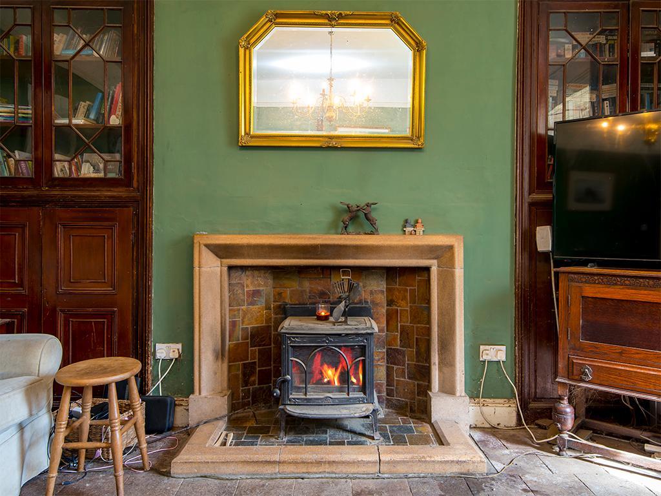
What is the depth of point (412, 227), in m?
2.369
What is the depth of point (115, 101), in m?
2.451
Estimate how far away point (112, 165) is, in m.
2.459
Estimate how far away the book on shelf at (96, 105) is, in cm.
246.5
